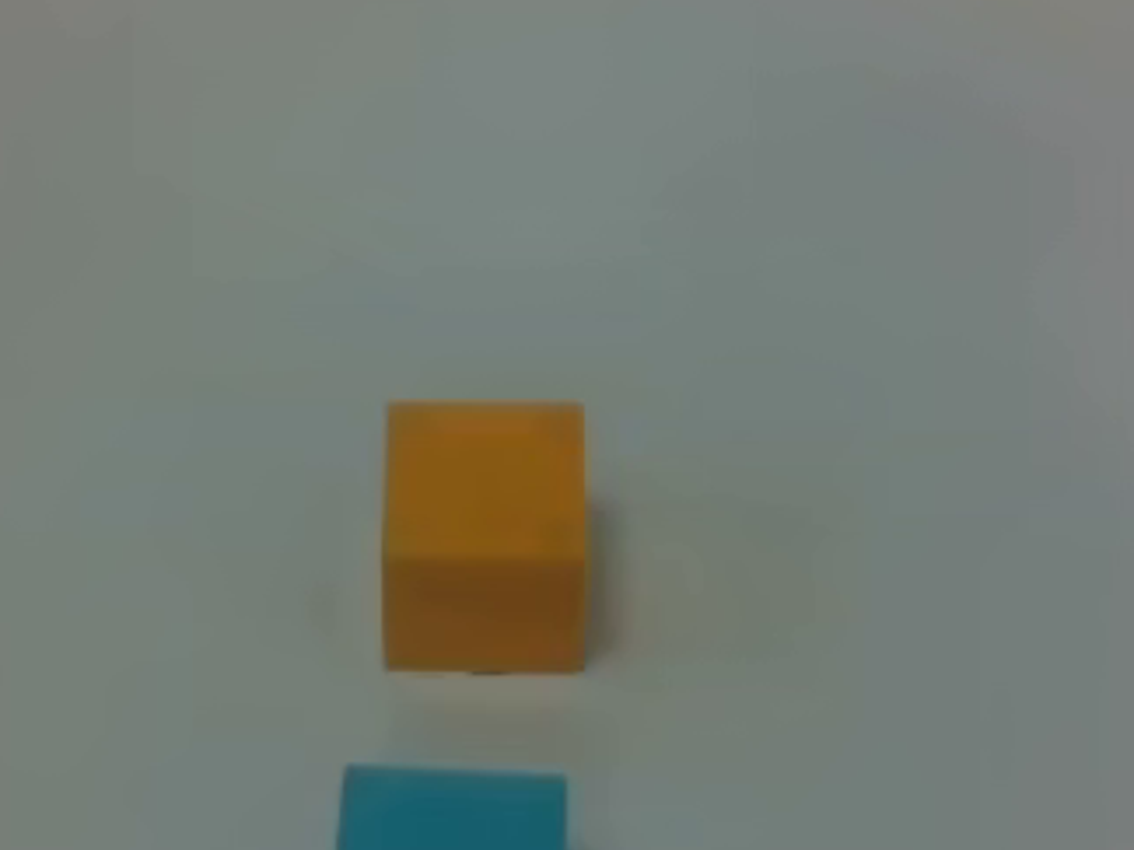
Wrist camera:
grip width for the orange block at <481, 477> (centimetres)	3.9
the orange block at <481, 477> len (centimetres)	5.5
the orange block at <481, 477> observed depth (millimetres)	426
